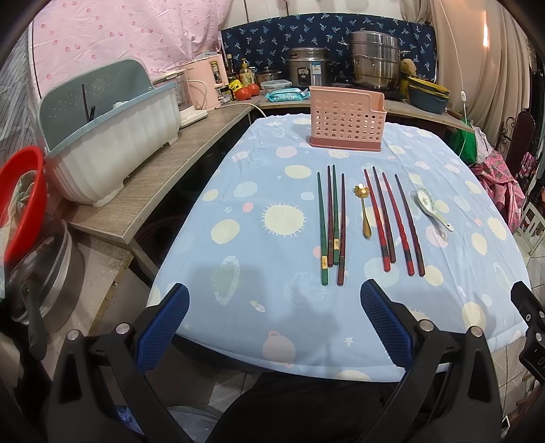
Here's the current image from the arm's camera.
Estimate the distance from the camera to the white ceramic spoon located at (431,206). about 12.0 inches
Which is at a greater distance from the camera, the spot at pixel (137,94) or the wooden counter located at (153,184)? the spot at pixel (137,94)
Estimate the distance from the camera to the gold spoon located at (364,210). about 12.7 inches
